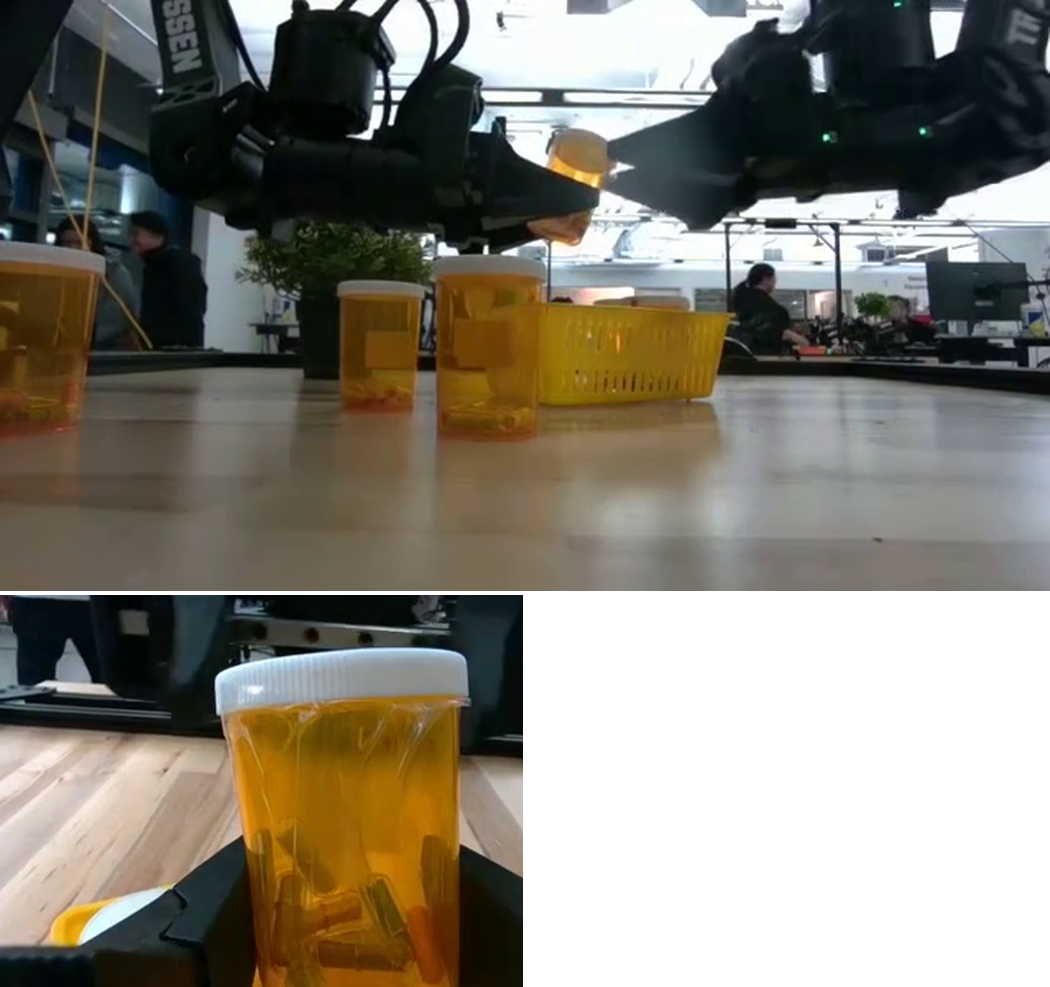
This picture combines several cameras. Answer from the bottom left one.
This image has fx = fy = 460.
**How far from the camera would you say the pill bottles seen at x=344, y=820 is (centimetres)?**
7.4

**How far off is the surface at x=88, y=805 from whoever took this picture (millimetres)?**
384

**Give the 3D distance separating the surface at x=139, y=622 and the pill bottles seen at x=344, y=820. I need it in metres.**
0.137

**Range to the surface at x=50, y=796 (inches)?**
15.7

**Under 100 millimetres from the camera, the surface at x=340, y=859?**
Yes

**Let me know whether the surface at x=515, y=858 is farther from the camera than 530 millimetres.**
No

